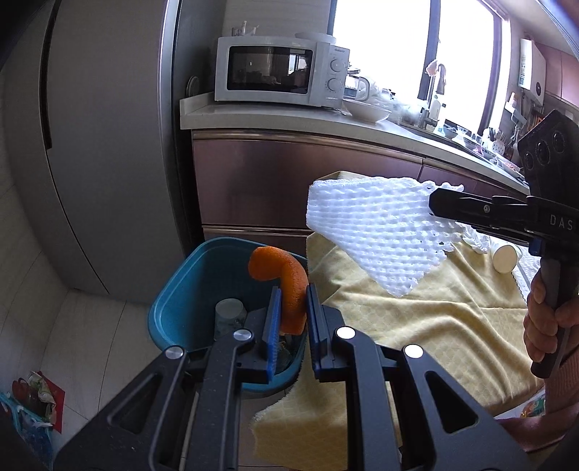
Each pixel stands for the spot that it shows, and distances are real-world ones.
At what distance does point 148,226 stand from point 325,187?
2.072 ft

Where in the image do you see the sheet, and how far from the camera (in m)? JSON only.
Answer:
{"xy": [376, 232], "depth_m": 0.147}

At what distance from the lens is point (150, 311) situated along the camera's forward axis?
0.212m

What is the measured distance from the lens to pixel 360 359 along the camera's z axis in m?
0.065

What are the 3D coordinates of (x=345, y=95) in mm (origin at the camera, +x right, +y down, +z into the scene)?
(259, -670, 908)

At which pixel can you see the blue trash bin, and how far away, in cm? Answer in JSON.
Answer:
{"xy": [181, 308], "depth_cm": 27.4}

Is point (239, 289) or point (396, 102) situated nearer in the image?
point (239, 289)

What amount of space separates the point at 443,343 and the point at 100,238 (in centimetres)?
94.5

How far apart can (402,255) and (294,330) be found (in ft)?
0.304

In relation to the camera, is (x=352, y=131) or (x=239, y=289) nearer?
(x=239, y=289)

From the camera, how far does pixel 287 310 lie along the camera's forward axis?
115 millimetres

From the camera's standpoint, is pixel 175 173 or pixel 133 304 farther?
pixel 133 304

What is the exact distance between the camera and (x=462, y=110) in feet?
3.619

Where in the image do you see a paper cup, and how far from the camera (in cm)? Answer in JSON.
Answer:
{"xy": [229, 312], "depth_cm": 36.4}

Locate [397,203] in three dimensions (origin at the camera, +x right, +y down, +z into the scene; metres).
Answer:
(0.068, -0.020, 0.134)

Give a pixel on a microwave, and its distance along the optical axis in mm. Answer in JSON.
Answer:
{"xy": [279, 73], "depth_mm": 597}

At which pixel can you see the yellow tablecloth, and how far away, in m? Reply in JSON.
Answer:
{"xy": [416, 326], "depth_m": 0.183}

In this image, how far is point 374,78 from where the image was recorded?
3.200 ft

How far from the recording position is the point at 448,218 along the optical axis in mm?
123

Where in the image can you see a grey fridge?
[91,145]

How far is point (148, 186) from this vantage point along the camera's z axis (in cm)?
50.1

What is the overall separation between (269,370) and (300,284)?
2.44 inches

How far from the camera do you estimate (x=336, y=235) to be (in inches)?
6.55
